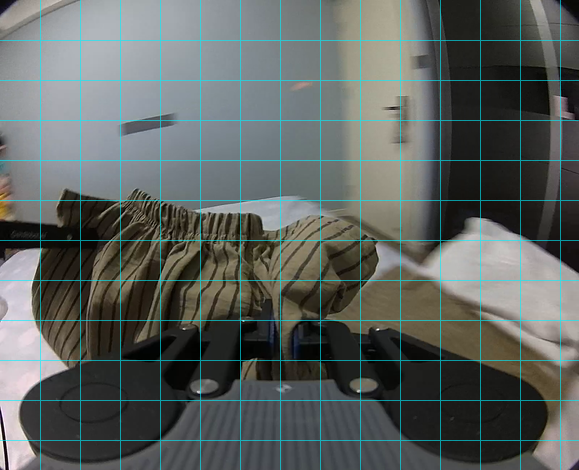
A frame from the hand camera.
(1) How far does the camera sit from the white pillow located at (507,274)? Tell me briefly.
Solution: Somewhere near 296 millimeters.
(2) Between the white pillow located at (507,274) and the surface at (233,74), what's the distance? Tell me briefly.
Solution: Estimated: 2156 millimeters.
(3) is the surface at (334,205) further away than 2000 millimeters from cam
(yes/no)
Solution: Yes.
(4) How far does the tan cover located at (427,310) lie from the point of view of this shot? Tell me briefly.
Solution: About 296 millimeters from the camera.
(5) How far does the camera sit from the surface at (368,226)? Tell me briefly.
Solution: Depth: 2377 millimeters.
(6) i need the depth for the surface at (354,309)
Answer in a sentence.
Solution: It's about 321 millimeters away.
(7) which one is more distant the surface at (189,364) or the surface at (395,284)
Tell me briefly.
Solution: Probably the surface at (395,284).
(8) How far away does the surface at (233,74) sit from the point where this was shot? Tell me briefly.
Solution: Roughly 1795 millimeters from the viewpoint.
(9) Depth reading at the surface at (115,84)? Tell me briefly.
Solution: 1477 millimeters.
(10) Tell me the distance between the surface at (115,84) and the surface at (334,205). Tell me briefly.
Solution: About 2183 millimeters, straight-line.
